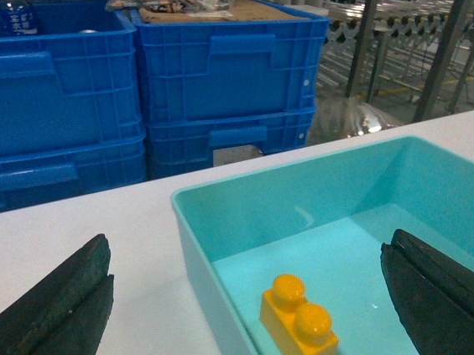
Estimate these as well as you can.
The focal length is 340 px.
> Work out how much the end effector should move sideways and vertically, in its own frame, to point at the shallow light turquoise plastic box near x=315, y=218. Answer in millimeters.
105 mm to the right and 192 mm down.
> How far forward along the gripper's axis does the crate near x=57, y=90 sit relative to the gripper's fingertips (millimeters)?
Around 356 mm.
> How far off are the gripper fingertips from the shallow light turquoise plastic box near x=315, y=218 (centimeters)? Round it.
Around 32 cm.
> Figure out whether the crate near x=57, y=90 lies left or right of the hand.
Left.
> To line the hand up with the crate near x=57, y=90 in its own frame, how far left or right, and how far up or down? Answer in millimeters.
220 mm to the left and 73 mm down.
